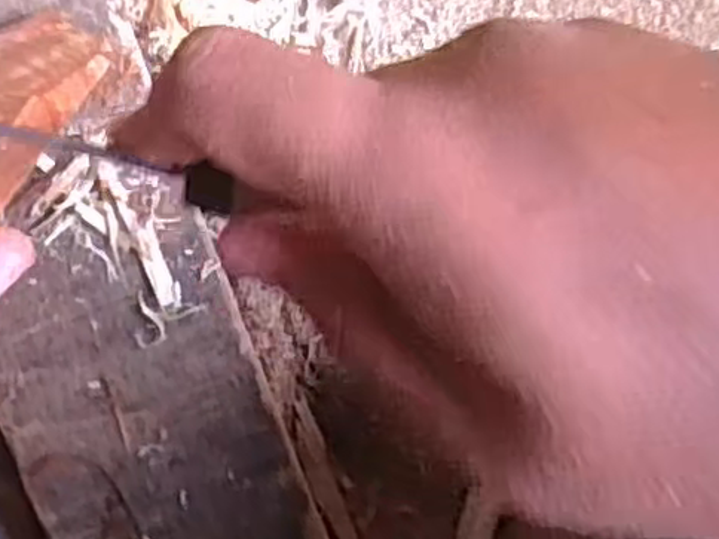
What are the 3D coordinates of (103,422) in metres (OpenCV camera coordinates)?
(-0.113, 0.068, 0.425)

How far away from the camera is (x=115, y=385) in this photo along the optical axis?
422 mm

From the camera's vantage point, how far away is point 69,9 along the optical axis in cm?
39.2

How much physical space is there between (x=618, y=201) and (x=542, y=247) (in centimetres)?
1.2

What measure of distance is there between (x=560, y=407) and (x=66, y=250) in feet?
0.990

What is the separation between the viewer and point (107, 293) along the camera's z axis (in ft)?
1.360

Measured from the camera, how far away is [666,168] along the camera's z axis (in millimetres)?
147

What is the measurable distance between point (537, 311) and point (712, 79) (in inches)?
1.80

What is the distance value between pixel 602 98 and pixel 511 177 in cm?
1.9

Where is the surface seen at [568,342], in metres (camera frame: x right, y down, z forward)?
(0.027, 0.010, 0.146)

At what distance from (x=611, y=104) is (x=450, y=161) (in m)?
0.024

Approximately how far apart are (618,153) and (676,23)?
43.9 cm

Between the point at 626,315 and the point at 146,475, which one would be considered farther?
the point at 146,475

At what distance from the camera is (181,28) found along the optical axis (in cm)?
48.8

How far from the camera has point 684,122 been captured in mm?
152

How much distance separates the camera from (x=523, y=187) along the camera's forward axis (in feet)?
0.486

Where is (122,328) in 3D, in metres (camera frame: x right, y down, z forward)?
(-0.103, 0.026, 0.418)

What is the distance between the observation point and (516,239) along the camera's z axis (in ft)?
0.483

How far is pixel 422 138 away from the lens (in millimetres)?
152
